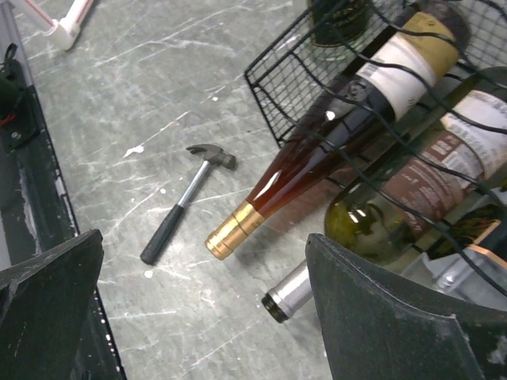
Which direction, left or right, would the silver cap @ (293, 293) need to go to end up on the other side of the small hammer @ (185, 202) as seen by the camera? left
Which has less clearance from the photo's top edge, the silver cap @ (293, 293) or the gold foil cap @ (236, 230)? the gold foil cap
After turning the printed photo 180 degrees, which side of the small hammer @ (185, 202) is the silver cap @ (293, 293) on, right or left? left
